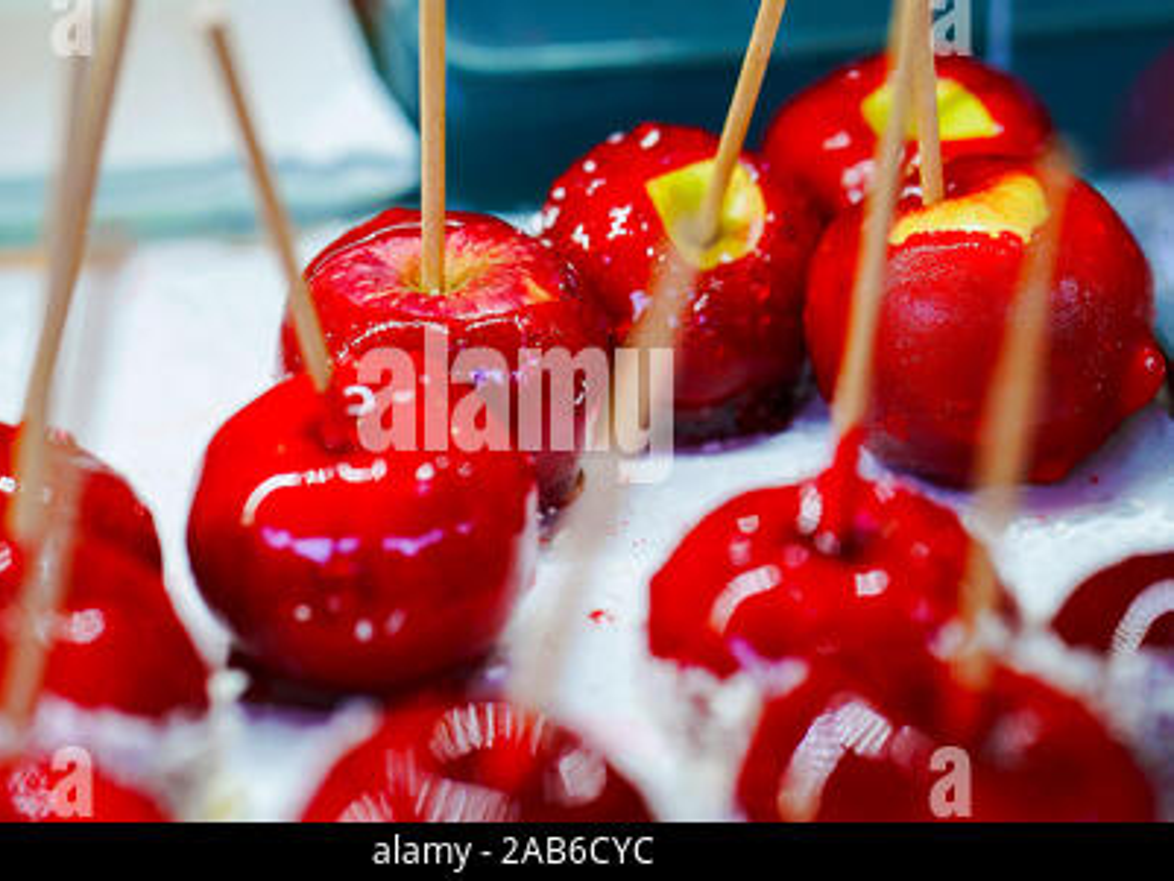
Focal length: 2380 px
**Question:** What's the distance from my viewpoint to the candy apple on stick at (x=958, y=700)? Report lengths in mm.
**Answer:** 427 millimeters

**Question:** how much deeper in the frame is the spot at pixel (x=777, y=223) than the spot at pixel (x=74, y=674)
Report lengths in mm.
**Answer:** 184 millimeters

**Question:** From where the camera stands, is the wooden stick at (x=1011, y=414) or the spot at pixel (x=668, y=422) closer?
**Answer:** the wooden stick at (x=1011, y=414)

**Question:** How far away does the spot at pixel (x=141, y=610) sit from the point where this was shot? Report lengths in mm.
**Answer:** 467 millimeters

